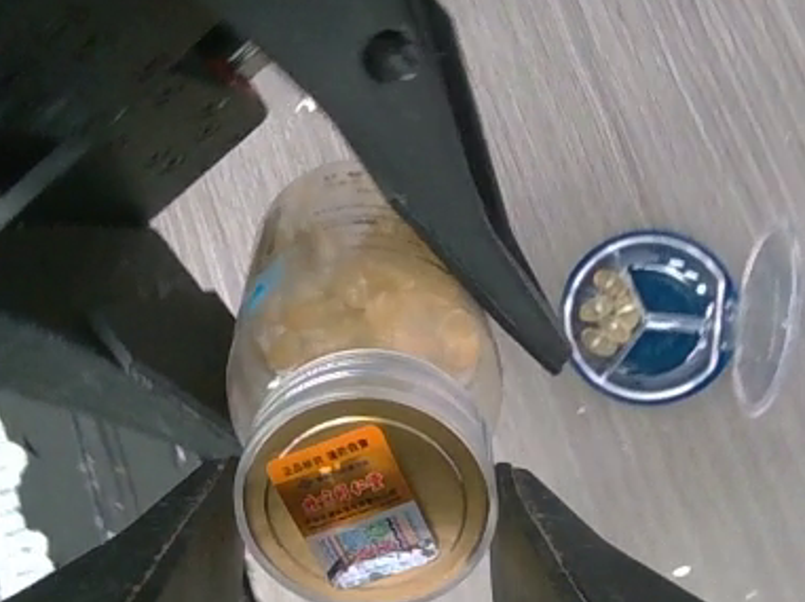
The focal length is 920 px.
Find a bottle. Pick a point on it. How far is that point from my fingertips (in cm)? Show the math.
Where the fingertips would meet: at (360, 482), depth ≈ 14.9 cm
Bottle: at (364, 385), depth ≈ 13.1 cm
Forward = object depth - fingertip depth = 13.1 - 14.9 = -1.8 cm
Right of the fingertips ≈ 0.1 cm
Down from the fingertips ≈ -1.6 cm
Distance = √(forward² + right² + down²) = √((-1.8)² + 0.1² + (-1.6)²) = 2.4 cm
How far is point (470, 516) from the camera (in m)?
0.136
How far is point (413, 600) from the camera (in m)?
0.144
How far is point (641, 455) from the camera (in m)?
0.397
